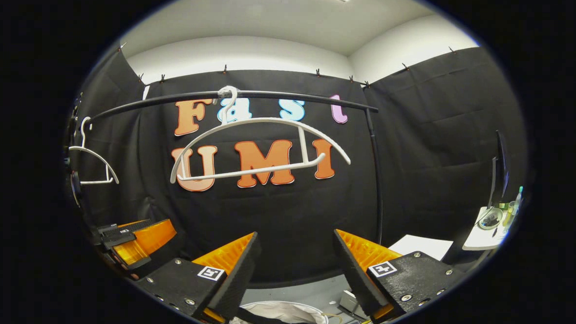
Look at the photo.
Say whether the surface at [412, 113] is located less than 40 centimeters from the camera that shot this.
No
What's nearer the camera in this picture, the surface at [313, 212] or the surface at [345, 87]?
The surface at [313, 212]
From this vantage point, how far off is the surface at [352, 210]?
112.6 centimeters
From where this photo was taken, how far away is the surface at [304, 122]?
111.8 centimeters
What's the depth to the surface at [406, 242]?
68.9 centimeters
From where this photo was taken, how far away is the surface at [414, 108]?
92.2 centimeters
